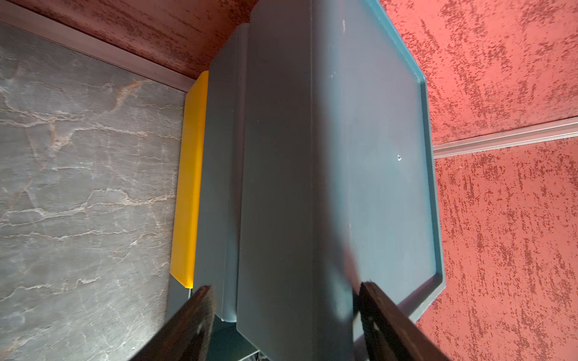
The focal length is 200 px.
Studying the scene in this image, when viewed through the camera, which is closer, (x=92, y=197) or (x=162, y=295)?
(x=92, y=197)

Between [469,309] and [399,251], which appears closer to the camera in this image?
[399,251]

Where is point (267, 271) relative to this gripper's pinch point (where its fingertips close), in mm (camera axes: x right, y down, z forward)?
(-10, -6, 8)

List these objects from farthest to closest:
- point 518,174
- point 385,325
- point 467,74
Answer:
point 518,174 > point 467,74 > point 385,325

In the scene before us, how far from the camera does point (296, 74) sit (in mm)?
105

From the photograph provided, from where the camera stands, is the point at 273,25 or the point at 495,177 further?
the point at 495,177

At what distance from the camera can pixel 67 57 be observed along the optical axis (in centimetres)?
19.5

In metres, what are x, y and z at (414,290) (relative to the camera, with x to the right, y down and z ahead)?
(0.094, 0.077, 0.149)

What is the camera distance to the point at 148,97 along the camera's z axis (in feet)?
0.782

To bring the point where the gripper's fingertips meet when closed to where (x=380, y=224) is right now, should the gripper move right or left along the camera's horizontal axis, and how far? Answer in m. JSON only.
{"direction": "right", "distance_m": 0.055}

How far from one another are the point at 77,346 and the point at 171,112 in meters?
0.234

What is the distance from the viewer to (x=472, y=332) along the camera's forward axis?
1.759ft

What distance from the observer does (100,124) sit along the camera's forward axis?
0.207 meters

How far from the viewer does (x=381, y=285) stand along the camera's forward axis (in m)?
0.112

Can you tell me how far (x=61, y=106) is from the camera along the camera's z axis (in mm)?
189

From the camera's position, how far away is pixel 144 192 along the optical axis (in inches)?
8.92

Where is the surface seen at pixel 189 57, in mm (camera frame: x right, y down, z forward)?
(-126, -147, 262)

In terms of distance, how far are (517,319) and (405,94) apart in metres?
0.666

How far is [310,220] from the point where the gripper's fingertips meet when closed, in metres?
0.037

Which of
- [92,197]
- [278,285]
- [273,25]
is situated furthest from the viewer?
[92,197]

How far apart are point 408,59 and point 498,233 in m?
0.594

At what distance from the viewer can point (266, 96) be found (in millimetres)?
124

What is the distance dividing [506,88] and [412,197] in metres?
0.331

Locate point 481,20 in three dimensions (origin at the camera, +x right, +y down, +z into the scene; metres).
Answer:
(0.200, -0.152, 0.207)

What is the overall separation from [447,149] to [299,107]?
681mm

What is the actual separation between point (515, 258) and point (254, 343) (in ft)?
2.310

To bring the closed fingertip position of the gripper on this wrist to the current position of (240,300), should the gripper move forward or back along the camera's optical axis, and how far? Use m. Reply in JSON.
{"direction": "forward", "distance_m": 0.023}
